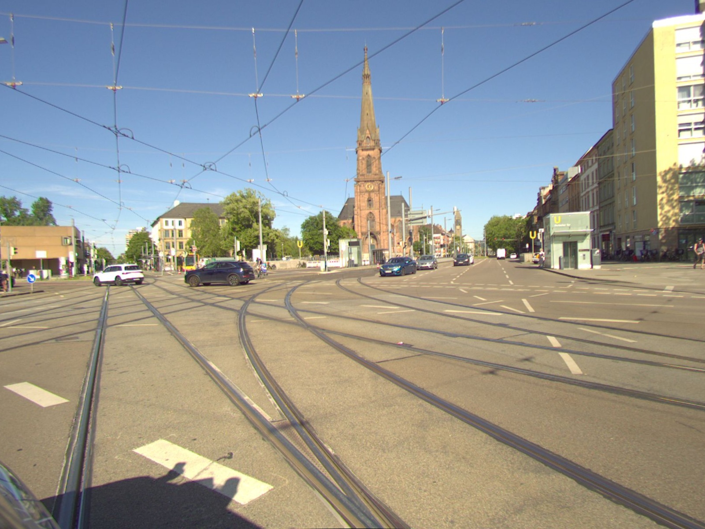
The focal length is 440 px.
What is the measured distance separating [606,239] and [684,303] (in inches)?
2128

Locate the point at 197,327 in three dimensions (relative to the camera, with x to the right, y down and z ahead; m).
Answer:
(-3.88, 1.53, 11.08)

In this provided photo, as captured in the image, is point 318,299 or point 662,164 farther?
point 662,164

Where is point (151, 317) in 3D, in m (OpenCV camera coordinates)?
(-6.22, 1.58, 13.69)

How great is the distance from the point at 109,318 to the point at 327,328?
797cm

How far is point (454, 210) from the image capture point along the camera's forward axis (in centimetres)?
4573

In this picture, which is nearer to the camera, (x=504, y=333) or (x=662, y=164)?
(x=504, y=333)

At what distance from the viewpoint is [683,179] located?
42443 millimetres

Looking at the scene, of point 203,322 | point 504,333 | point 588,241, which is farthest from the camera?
point 588,241

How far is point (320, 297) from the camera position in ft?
63.0

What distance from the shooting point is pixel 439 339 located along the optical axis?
832 centimetres

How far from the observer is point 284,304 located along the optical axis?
16.3m

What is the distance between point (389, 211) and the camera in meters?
40.6

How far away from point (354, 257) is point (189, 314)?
5260 centimetres

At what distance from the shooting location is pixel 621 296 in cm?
1537

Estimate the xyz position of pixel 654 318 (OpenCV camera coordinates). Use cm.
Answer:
(674, 118, 974)

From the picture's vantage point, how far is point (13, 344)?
9.58 metres

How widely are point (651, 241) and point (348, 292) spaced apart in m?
38.8

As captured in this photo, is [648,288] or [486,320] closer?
[486,320]

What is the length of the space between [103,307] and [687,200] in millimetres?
49465

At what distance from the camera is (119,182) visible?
21232 millimetres

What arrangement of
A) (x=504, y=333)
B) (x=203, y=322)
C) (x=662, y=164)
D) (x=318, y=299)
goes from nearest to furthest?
(x=504, y=333), (x=203, y=322), (x=318, y=299), (x=662, y=164)

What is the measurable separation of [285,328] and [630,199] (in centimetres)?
5367
